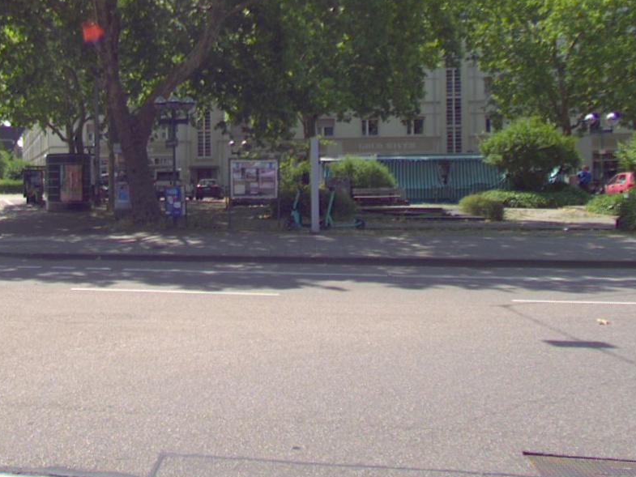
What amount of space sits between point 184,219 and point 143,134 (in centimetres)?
301

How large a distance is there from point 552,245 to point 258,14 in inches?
717

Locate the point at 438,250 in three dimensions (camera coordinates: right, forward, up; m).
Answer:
(2.31, 17.42, -0.20)

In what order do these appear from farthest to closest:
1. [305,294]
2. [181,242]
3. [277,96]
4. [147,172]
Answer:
[277,96], [147,172], [181,242], [305,294]

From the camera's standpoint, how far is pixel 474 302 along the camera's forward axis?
10.8 metres

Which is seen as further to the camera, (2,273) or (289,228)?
(289,228)

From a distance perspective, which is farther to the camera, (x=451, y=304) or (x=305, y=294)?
(x=305, y=294)

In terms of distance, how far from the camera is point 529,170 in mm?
39231

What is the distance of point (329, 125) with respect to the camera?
7387 cm

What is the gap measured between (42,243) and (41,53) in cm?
2373

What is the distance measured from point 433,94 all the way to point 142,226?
52760 millimetres

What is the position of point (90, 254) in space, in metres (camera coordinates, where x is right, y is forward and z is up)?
(-4.72, 16.49, -0.38)

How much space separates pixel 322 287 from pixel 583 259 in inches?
263

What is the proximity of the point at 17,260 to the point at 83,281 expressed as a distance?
4627 mm

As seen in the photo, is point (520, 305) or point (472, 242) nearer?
point (520, 305)

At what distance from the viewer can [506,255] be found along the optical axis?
16760 mm

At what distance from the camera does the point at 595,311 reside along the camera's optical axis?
1005 cm

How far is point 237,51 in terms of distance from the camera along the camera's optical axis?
38.5 metres

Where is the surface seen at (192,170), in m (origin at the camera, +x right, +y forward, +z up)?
(-11.36, 73.60, 5.95)

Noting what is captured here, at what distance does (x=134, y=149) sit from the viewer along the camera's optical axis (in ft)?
82.7

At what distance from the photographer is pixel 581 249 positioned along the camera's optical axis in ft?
58.5

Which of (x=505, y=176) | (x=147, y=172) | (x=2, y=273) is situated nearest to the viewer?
(x=2, y=273)

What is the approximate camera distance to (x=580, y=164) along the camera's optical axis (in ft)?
130
